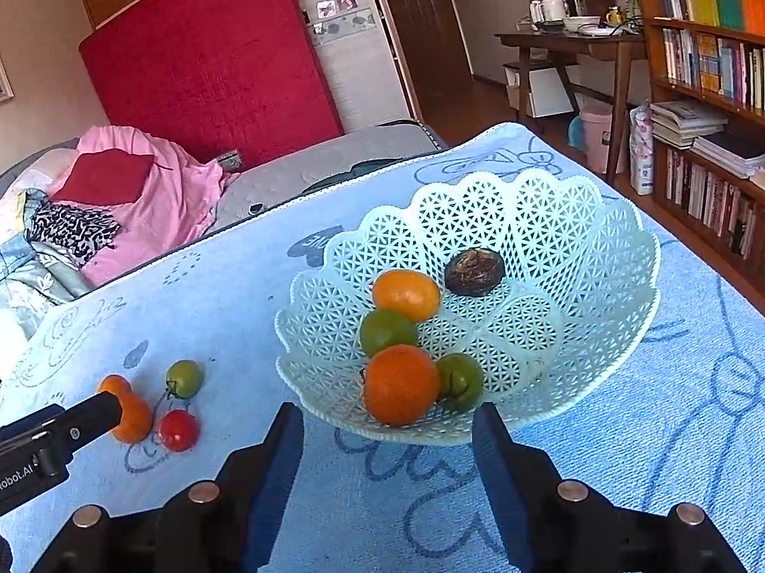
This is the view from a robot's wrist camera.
(1) in this photo, which way does the pale lattice basket located at (573, 307) have to slide to end up at the orange fruit located at (401, 383): right or left?
Solution: Left.
(2) Estimate the width of the dark brown wrinkled fruit located at (476, 271): is it below 5.4 cm?
Solution: Yep.
(3) With respect to the camera, is the orange fruit located at (401, 383) moved farther or closer when it's brought to the dark brown wrinkled fruit located at (476, 271)?
Solution: Farther.
(4) For the dark brown wrinkled fruit located at (476, 271) to reach the location of the pale lattice basket located at (573, 307), what distances along the camera's left/right, up/down and forward/back are needed?
Solution: Right by 5 cm; down by 2 cm; back by 3 cm.
(5) Image-space vertical direction of the orange fruit located at (401, 383) relative to the dark brown wrinkled fruit located at (476, 271): up or down?
Solution: Down.
